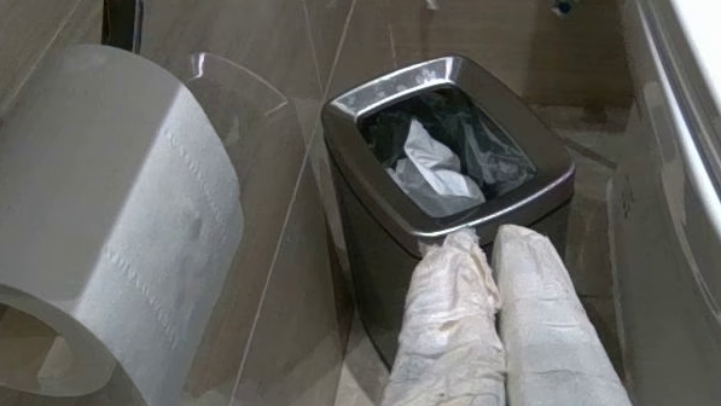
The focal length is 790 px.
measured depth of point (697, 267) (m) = 0.470
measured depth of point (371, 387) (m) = 0.817
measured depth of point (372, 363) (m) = 0.825
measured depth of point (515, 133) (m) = 0.701
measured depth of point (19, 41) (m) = 0.337
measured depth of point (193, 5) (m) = 0.499
